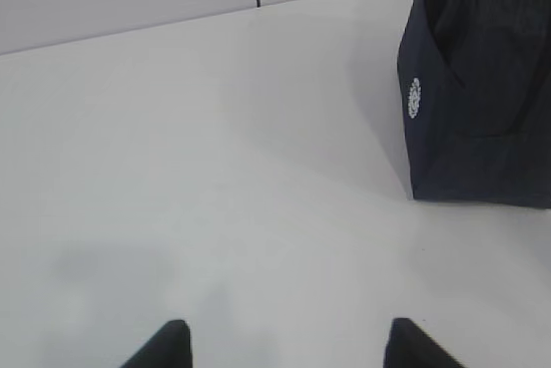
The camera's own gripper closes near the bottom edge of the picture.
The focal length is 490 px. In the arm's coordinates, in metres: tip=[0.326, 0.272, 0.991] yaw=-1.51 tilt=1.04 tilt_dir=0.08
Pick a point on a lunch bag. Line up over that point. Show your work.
Lunch bag: at (492, 111)
Going straight down, the gripper lands: below the picture
Gap right in the picture ≈ 0.149 m
Gap up in the picture ≈ 0.240 m
Picture right, in the arm's axes = (cos(yaw), sin(yaw)) = (cos(-1.51), sin(-1.51)) = (0.061, -0.998)
Picture up, in the arm's axes = (-sin(yaw), cos(yaw)) = (0.998, 0.061)
Move = gap right * picture right + gap up * picture up = 0.149 * (0.061, -0.998) + 0.240 * (0.998, 0.061) = (0.249, -0.134) m
Target = tip + move = (0.326, 0.272) + (0.249, -0.134) = (0.575, 0.138) m
Distance to move = sqrt(0.249^2 + (-0.134)^2) = 0.283 m
Lined up already (within 0.02 m)? 0.283 >= 0.02, so no
